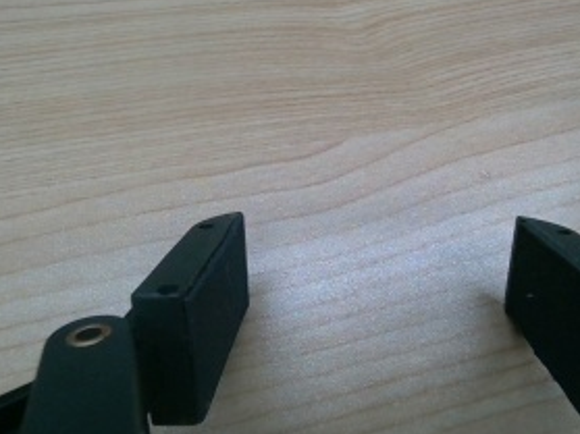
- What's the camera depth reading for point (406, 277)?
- 11.0 cm.
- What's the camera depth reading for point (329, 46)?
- 15.3 cm.
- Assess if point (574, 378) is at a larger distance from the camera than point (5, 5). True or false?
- False.
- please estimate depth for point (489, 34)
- 15.1 cm.
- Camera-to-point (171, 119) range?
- 14.2 cm.
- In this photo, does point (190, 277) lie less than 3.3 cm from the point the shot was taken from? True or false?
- False.
